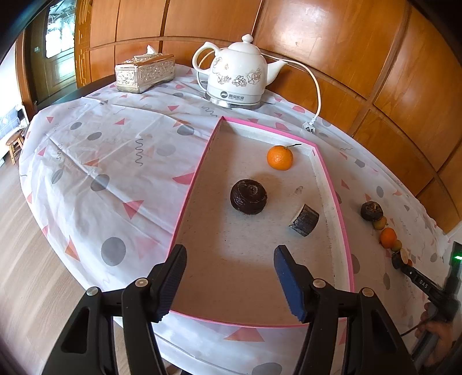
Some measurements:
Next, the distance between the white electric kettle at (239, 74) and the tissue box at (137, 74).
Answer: Close to 277 mm.
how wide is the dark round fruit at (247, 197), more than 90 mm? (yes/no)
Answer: No.
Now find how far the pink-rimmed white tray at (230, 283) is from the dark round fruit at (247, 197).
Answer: Estimated: 90 mm.
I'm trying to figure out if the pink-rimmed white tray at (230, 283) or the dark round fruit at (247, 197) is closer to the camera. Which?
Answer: It looks like the pink-rimmed white tray is nearer.
